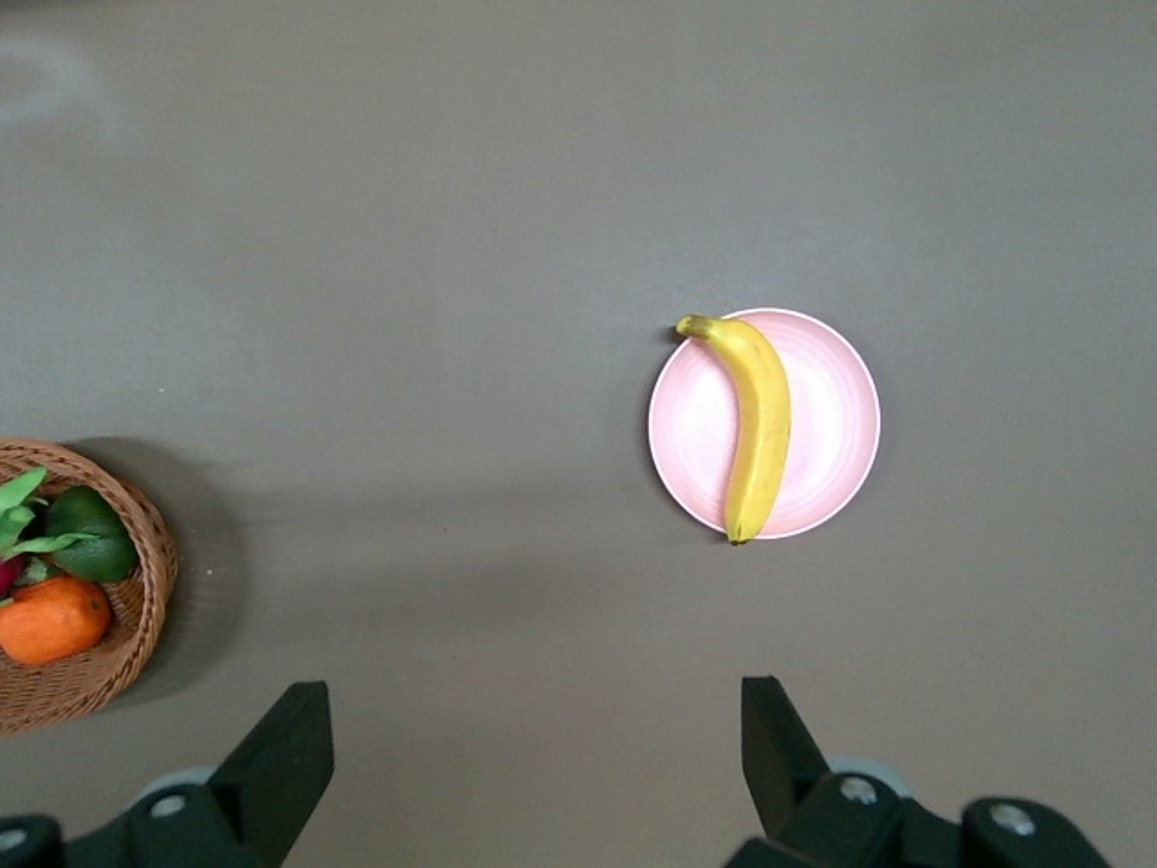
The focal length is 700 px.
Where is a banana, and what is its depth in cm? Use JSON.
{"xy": [751, 425], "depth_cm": 58.3}
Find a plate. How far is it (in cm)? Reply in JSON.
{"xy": [832, 425], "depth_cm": 60.5}
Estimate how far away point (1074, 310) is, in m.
0.60
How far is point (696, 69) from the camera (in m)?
0.60
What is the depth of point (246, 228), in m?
0.62
